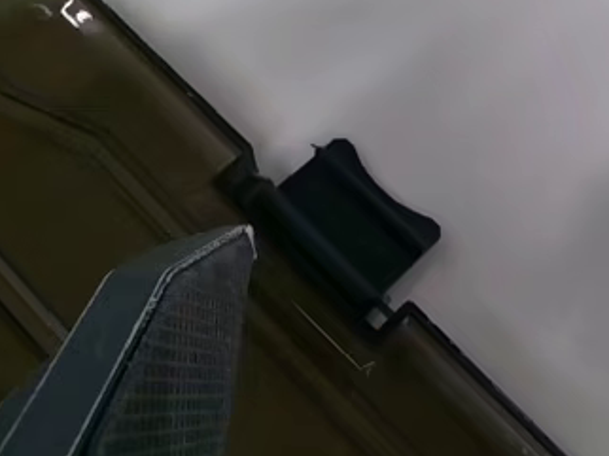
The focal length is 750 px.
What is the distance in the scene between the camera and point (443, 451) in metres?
0.15

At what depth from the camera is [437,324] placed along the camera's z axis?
0.519 ft

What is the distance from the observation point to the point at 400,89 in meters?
0.18

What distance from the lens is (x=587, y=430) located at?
147mm

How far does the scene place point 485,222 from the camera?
0.542ft

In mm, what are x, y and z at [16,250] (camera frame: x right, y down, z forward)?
(-62, 5, 171)

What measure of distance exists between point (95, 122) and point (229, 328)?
99 millimetres

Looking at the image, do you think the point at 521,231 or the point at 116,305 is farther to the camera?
the point at 521,231

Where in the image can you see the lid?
[91,262]

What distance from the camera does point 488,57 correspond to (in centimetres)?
17.9

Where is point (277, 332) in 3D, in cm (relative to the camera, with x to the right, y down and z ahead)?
(-0.5, 2.2, 16.0)

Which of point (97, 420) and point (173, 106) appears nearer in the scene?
point (97, 420)

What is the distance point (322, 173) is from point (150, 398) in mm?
107

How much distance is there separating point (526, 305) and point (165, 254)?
0.10 metres

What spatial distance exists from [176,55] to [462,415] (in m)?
0.11

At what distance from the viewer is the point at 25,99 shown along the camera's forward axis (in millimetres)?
182

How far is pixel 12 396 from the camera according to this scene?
0.219 feet
